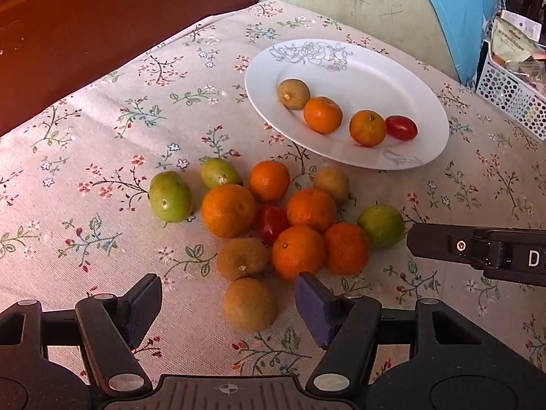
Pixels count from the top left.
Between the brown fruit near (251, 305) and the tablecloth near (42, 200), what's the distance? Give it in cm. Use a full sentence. From the brown fruit near (251, 305) to the tablecloth near (42, 200) it is 16.5 cm.
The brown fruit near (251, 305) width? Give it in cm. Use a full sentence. The width of the brown fruit near (251, 305) is 2.9 cm.
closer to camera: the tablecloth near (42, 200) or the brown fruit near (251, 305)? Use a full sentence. Comparing the tablecloth near (42, 200) with the brown fruit near (251, 305), the nearer to the camera is the brown fruit.
